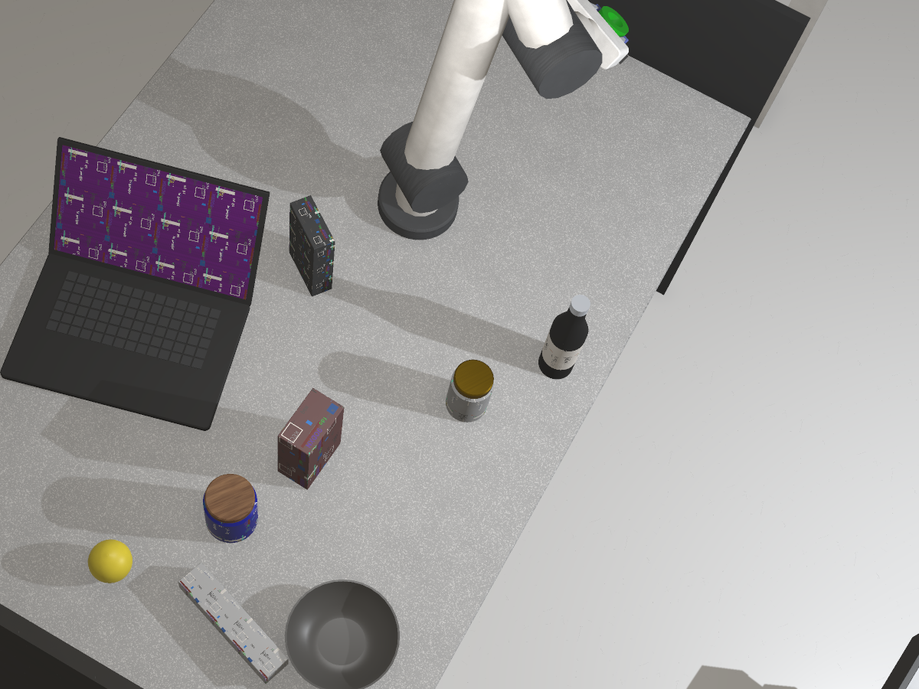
Query: What's the depth of the bowl located at x=341, y=635 in this frame?
A: 1.31 m B: 2.25 m
Result: B
Query: If I'm looking through this camera, how far away is the ball located at x=109, y=561?
A: 4.71 m B: 2.20 m C: 10.08 m D: 1.03 m
Result: B
Query: Please determine how far apart pixel x=70, y=314 and the ball located at x=109, y=561 are.
A: 0.45 m B: 0.86 m
Result: A
Query: What's the z-distance of the laptop located at x=140, y=285 from the camera?
A: 6.18 m B: 1.54 m C: 3.89 m D: 2.45 m
Result: D
